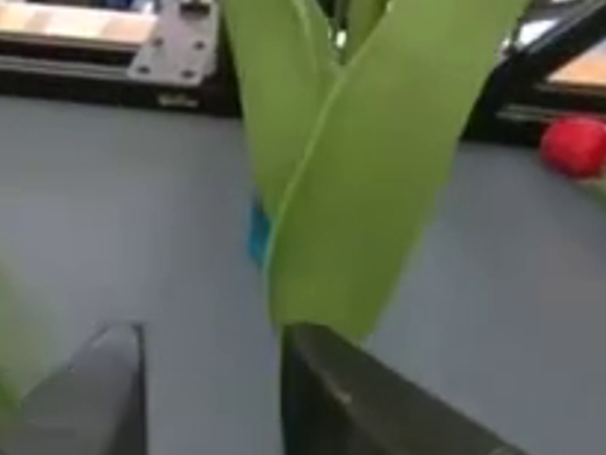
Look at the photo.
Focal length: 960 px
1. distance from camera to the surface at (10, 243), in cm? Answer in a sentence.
From the lens, the surface at (10, 243) is about 47.8 cm away.
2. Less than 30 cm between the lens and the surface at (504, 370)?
no
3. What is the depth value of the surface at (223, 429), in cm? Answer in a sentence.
Along the camera's viewing axis, the surface at (223, 429) is 38.6 cm out.
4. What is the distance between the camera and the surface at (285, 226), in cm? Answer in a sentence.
In camera coordinates, the surface at (285, 226) has a depth of 12.5 cm.
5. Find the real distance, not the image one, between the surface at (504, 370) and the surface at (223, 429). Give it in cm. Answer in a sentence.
Measured point to point, the surface at (504, 370) and the surface at (223, 429) are 13.3 cm apart.
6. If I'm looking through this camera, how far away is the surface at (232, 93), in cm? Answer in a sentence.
The surface at (232, 93) sits 63.2 cm from the camera.
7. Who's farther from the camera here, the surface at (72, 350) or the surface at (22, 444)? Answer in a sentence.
When the surface at (72, 350) and the surface at (22, 444) are compared by camera distance, the farther is the surface at (72, 350).
